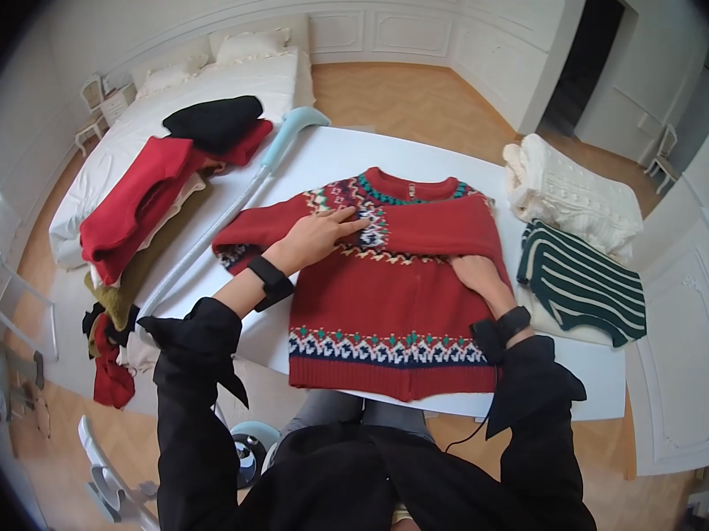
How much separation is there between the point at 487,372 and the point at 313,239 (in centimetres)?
32.4

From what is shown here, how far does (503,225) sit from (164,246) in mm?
710

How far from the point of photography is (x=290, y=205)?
1.651 feet

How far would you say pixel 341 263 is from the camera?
0.445 meters

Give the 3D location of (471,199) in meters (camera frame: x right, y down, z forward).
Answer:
(0.218, -0.125, 0.471)

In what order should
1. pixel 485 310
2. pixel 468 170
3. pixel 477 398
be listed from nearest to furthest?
1. pixel 477 398
2. pixel 485 310
3. pixel 468 170

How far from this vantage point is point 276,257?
1.155ft

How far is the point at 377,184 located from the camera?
514 millimetres

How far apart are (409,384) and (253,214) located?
39.8 cm

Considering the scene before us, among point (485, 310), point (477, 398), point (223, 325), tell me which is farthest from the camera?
point (485, 310)

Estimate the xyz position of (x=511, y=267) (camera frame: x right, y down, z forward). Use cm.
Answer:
(29.5, 0.3, 45.4)

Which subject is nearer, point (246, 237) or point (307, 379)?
point (307, 379)

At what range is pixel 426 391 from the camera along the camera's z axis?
0.344 metres

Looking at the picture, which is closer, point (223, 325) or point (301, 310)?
point (223, 325)

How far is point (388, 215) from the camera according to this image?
0.476 m

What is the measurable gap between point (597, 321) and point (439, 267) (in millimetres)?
338

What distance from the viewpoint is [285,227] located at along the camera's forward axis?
0.449 metres

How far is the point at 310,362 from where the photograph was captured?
0.358 m

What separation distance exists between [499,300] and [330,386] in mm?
274

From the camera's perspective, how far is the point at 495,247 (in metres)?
0.428

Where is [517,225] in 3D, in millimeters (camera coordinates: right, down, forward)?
(343, -88, 500)

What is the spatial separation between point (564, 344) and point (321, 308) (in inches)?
15.70

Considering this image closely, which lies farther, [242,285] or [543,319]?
[543,319]
